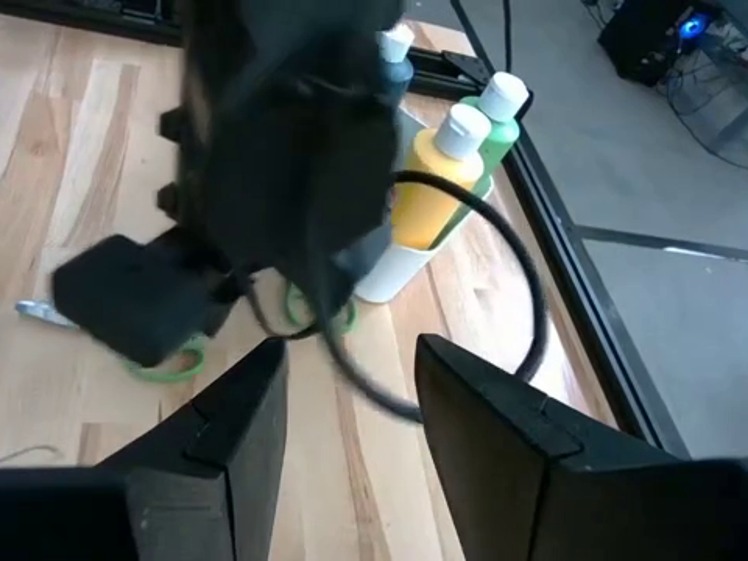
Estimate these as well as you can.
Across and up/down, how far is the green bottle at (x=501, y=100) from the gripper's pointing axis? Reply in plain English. Aligning the claw with the green bottle at (x=501, y=100) in the end effector's frame takes 11.6 cm right and 4.9 cm up.
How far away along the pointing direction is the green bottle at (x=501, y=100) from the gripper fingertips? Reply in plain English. Moving straight along its axis, the tool tip reaches the level of the green bottle at (x=501, y=100) after 26.7 cm.
